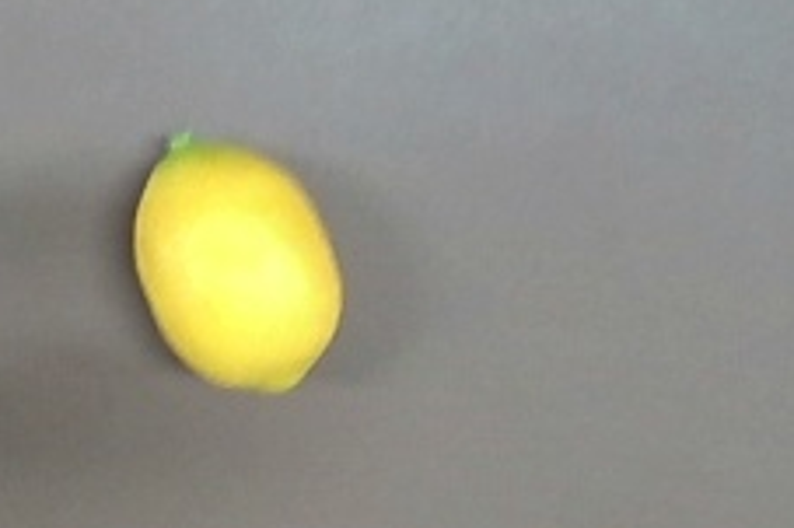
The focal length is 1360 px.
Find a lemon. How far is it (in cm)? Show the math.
Position in the image: (229, 236)
Edge pixels: (217, 381), (258, 154)
Span in the image = √((258 - 217)² + (381 - 154)²) = 231 px
Actual span ≈ 7.6 cm
Distance from the camera = focal length × actual span / span in the image = 1360 × 7.6 / 231 = 44.7 cm
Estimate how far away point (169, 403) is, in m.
0.48
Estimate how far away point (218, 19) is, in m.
0.47
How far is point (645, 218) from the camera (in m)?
0.48
